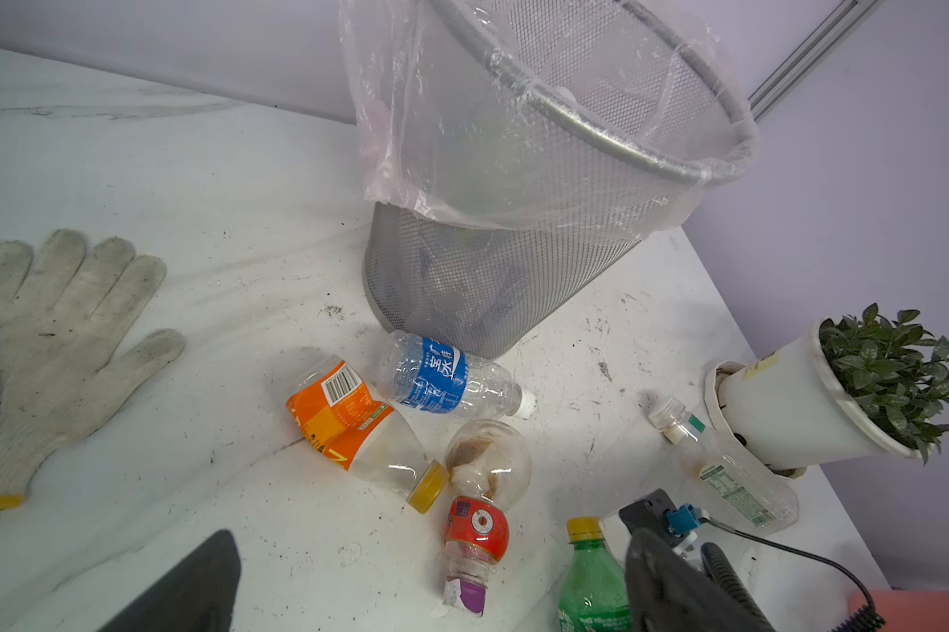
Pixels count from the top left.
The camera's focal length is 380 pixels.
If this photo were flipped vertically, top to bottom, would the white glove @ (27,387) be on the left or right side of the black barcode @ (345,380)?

left

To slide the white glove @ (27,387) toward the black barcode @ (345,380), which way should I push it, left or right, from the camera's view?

right

